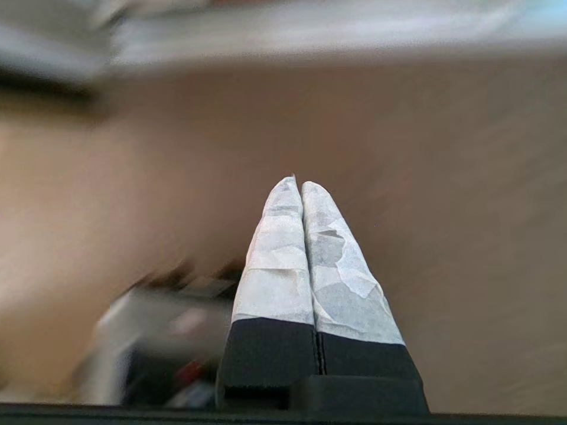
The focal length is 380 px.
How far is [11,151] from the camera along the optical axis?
38.95 inches

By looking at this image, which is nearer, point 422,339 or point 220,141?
point 422,339

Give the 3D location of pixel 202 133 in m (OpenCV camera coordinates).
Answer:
(-0.174, -0.173, 0.818)

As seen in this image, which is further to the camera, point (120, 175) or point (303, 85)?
point (120, 175)

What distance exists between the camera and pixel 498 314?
2.221 feet

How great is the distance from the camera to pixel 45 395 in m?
1.056

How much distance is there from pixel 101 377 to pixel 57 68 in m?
0.561

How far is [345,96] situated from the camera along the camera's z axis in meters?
0.721

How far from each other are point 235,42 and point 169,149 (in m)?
0.271

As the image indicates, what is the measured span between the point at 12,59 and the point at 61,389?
87.7cm

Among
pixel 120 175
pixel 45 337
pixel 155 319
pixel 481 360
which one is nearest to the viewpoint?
pixel 155 319

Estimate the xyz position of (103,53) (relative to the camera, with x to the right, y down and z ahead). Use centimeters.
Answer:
(-36.6, -32.5, 75.7)

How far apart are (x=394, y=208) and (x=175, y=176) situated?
474mm

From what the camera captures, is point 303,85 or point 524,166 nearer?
point 524,166

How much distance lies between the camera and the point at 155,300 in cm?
62.2

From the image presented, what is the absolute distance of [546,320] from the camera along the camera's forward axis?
65.7 centimetres

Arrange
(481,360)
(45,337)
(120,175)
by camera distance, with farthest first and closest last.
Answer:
(45,337)
(120,175)
(481,360)

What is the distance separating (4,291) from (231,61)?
0.939 metres

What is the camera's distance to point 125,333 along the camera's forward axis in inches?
24.03

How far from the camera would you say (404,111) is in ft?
2.270

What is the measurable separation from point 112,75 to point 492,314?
0.907 meters

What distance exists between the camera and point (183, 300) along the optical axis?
62.2 cm

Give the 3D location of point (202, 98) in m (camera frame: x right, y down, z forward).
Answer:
(-0.173, -0.245, 0.811)
